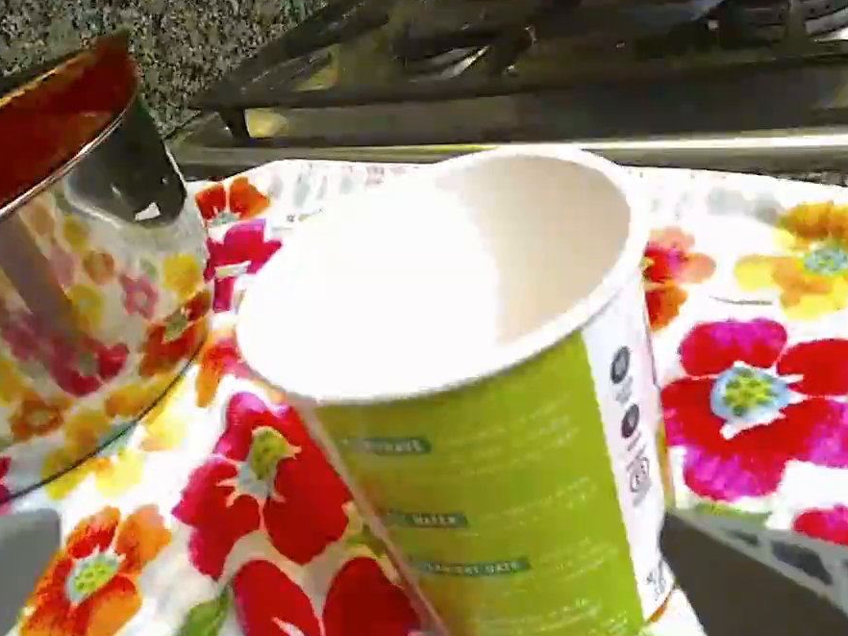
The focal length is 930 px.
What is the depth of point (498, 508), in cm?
17.5
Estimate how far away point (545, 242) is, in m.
0.212
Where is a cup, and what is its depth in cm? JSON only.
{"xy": [455, 324], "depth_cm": 22.7}
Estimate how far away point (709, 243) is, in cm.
31.6
